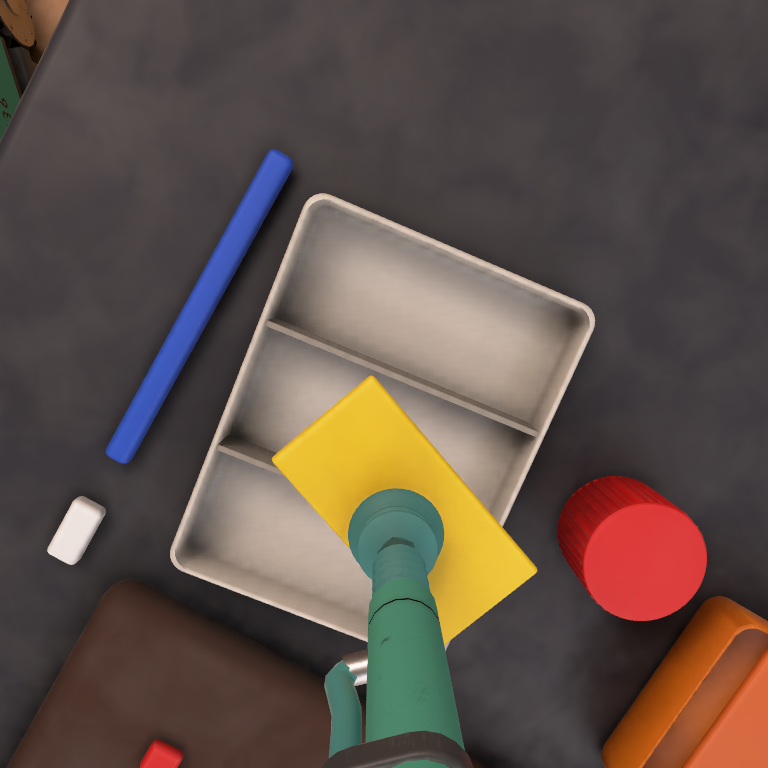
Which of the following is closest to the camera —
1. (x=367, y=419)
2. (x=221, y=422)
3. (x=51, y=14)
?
(x=367, y=419)

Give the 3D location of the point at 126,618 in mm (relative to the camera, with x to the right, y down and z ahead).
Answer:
(-131, 119, 335)

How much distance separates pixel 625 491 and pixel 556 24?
23.3 centimetres

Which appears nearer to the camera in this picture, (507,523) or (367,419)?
(367,419)

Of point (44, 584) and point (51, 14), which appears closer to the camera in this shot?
point (44, 584)

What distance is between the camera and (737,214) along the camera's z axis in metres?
0.34

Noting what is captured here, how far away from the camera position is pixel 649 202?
13.20 inches

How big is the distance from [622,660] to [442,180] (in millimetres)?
282

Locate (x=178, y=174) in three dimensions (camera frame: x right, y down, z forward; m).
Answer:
(-0.103, -0.105, 0.330)

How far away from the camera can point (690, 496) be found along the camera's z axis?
35.8 centimetres

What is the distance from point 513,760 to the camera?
1.247 feet

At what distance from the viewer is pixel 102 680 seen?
0.34 metres

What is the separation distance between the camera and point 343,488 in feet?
0.73

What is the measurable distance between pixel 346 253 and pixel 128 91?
0.13m

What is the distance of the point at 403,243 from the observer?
33.3 cm

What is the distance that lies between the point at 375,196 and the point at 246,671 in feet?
0.83

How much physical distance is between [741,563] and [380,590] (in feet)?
0.93

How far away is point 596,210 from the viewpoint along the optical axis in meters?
0.34

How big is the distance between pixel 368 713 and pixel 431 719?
1.6 cm

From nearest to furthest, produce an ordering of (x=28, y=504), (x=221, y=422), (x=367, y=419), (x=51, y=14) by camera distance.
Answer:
(x=367, y=419)
(x=221, y=422)
(x=28, y=504)
(x=51, y=14)

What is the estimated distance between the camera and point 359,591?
0.36 metres

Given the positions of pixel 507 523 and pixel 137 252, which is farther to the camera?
pixel 507 523

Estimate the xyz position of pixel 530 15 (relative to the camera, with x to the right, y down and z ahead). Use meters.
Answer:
(0.072, -0.180, 0.322)
